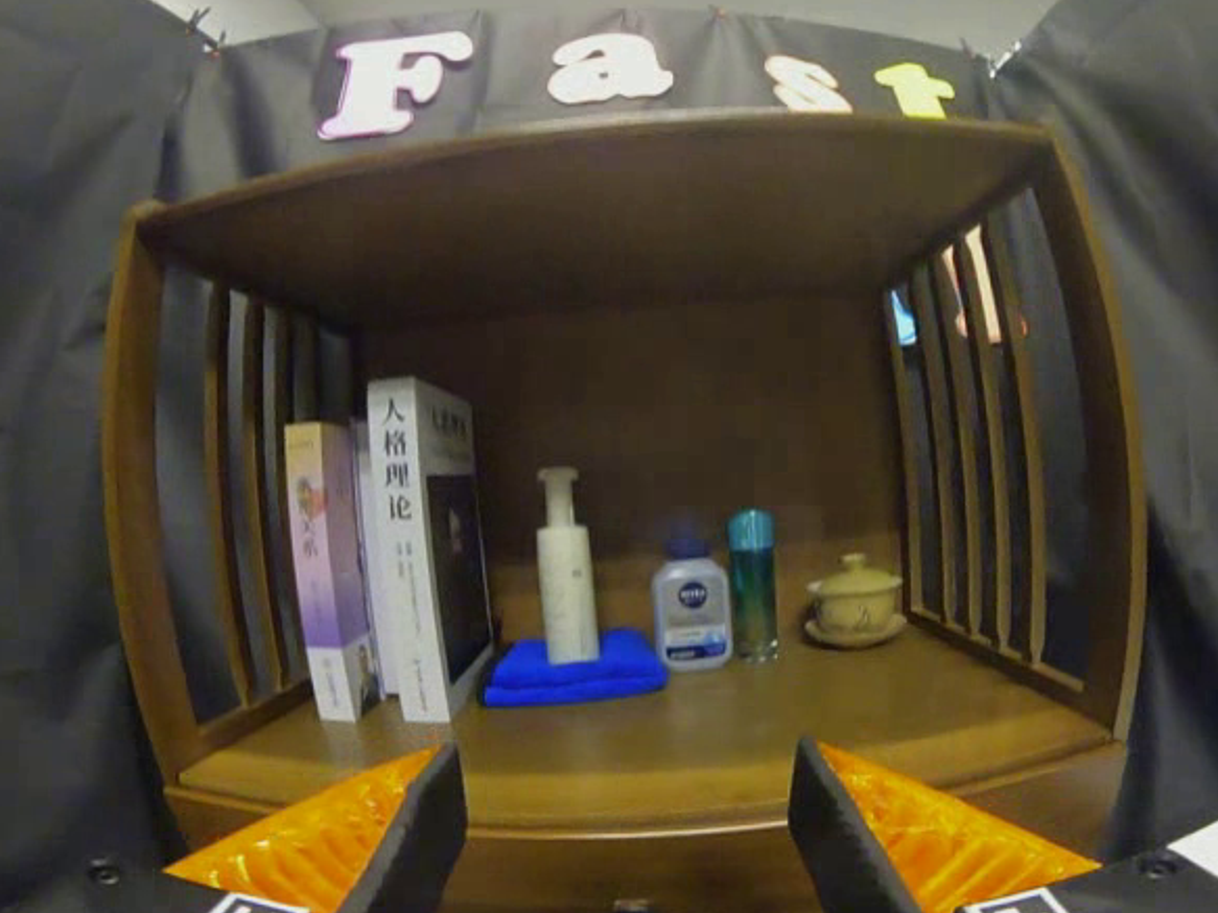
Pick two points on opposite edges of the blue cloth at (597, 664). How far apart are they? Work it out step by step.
Real size ≈ 12.6 cm
Endpoints: (489, 679), (657, 657)
Apparent size = sqrt((657 - 489)^2 + (679 - 657)^2) = 169 px
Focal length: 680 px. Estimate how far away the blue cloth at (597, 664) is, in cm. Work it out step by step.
Depth = focal length * real size / apparent size = 680 * 12.6 / 169 = 50.7 cm
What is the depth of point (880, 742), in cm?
35.1
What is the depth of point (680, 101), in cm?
111.0
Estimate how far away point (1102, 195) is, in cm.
104.8
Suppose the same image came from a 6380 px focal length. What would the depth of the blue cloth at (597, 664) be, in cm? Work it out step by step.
Depth = focal length * real size / apparent size = 6380 * 12.6 / 169 = 475.7 cm
